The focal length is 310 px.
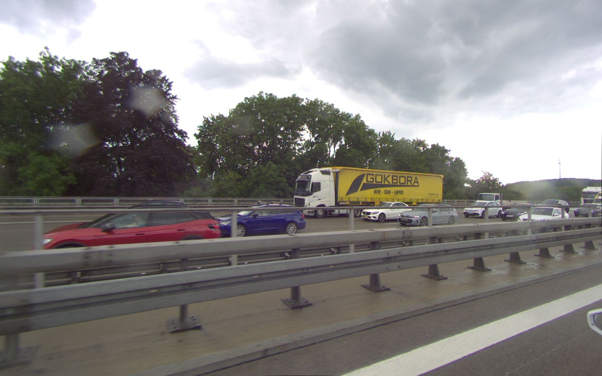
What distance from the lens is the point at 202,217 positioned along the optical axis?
29.3 ft

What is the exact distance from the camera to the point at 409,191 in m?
30.1

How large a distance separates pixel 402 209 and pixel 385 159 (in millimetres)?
37024

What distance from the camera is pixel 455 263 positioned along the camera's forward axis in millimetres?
5690

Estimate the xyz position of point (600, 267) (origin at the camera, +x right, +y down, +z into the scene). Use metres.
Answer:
(5.92, 1.47, 6.14)

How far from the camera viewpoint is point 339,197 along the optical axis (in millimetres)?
25910

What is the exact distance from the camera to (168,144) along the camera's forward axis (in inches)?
1400

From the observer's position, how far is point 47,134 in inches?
1344

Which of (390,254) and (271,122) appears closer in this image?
(390,254)

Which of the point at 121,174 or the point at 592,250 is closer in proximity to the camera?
the point at 592,250

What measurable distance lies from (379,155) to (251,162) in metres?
24.9

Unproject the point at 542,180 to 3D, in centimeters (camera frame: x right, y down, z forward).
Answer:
(5194, -209, 6705)

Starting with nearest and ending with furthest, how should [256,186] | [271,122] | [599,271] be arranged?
[599,271]
[256,186]
[271,122]

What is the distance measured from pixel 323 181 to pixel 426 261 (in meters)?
20.1

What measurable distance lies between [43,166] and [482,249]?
3847cm

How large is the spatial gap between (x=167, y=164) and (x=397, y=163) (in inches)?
1431

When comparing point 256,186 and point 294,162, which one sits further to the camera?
point 294,162

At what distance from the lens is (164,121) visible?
34.5 m

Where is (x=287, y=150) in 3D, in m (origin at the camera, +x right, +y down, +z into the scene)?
(-2.16, -5.03, 40.84)

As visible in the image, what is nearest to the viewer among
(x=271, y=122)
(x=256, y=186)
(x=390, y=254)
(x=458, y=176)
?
(x=390, y=254)

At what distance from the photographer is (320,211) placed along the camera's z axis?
24978 mm

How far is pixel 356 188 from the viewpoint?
1051 inches

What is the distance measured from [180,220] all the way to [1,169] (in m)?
43.0
